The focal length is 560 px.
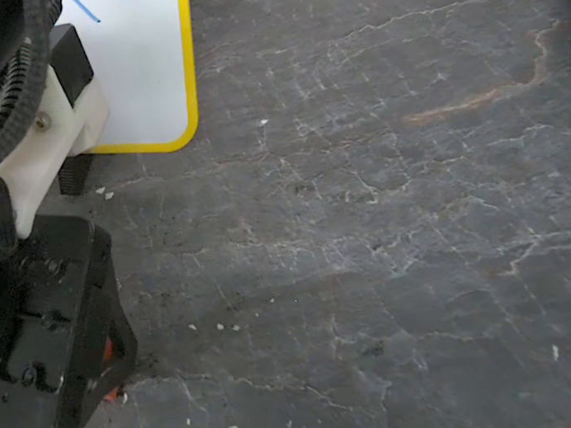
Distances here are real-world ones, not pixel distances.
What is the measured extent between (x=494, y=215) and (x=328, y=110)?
103 mm

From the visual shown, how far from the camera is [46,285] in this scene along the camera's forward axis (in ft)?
0.56

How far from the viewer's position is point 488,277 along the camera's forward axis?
301 millimetres

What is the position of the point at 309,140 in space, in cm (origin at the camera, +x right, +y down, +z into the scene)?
(1.1, -4.2, 34.9)

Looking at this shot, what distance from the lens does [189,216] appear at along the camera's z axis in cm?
31.8

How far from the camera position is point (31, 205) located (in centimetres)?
17.9

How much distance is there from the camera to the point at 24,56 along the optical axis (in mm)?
112

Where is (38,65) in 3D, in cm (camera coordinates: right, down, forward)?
(-5.0, -2.8, 10.4)

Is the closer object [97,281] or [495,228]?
[97,281]

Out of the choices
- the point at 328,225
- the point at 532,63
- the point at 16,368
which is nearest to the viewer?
the point at 16,368

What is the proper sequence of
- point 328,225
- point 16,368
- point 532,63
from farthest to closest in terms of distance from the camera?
point 532,63
point 328,225
point 16,368

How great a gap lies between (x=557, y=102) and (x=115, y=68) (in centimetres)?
24.7

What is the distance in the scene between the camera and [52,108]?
0.20 meters

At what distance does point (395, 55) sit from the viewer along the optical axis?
0.39 metres

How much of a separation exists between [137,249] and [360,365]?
4.82 inches

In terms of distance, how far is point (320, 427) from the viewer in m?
0.26

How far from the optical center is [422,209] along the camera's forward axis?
323mm

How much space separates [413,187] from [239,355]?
0.419 feet

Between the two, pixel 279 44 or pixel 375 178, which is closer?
pixel 375 178

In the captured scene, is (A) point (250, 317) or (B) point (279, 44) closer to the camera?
(A) point (250, 317)

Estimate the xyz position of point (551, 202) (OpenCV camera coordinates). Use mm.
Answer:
(122, -8, 326)

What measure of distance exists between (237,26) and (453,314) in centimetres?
23.6

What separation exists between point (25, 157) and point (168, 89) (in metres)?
0.12
